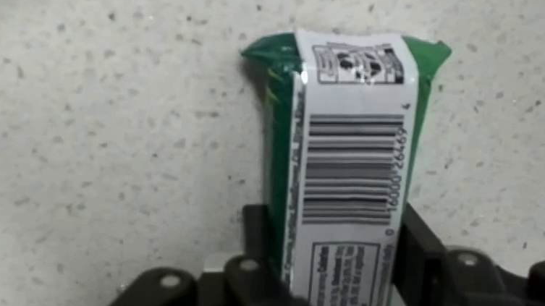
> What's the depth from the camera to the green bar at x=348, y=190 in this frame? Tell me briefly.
14.2 cm, roughly.
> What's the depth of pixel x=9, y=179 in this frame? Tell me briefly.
15.6 cm, roughly.
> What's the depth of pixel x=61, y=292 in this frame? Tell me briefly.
17.2 cm, roughly.
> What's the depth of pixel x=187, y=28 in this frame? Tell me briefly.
14.8 cm, roughly.
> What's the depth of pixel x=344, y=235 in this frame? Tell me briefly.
14.7 cm, roughly.
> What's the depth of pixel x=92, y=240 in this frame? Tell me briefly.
16.6 cm, roughly.
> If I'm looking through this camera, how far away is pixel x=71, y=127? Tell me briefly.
The depth is 15.3 cm.
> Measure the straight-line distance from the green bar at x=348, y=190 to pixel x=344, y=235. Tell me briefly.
Estimated: 1.4 cm.
